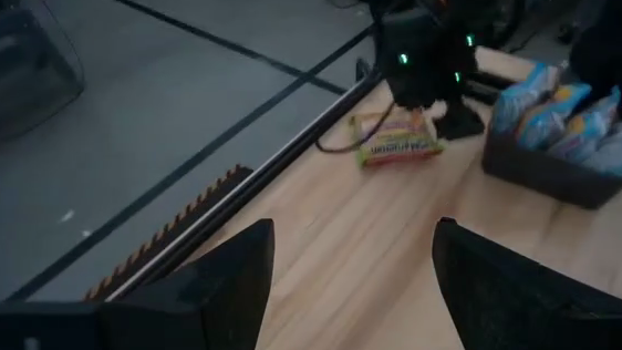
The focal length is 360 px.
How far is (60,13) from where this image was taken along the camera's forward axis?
316.3cm

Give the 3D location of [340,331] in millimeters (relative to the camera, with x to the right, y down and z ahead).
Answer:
(37, 196, 444)

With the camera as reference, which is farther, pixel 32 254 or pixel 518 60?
pixel 32 254

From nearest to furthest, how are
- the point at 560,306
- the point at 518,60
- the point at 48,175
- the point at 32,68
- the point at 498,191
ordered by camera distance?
the point at 560,306
the point at 498,191
the point at 518,60
the point at 48,175
the point at 32,68

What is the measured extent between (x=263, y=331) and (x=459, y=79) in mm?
419

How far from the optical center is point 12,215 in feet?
5.663

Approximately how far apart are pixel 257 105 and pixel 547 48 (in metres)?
1.903

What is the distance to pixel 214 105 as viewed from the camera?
85.91 inches

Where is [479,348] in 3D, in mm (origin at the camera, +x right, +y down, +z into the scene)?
(39, 40, 79)

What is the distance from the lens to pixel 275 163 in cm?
63.0

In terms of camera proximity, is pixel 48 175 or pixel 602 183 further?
pixel 48 175

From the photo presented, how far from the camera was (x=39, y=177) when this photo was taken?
1.882m

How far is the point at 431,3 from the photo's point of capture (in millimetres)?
420

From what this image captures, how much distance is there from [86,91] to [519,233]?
2.641 metres

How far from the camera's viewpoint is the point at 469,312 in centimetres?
8.3

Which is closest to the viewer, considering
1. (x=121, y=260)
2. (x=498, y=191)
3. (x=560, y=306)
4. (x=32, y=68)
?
(x=560, y=306)

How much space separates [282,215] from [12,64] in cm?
240.8

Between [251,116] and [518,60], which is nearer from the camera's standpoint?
[518,60]

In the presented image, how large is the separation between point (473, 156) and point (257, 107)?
1.669 meters

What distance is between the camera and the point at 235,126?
2.024 m

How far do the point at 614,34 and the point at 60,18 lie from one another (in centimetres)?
382.9

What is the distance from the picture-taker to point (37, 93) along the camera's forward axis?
234.8cm

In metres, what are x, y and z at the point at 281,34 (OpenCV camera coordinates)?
(-0.221, -1.071, 2.752)
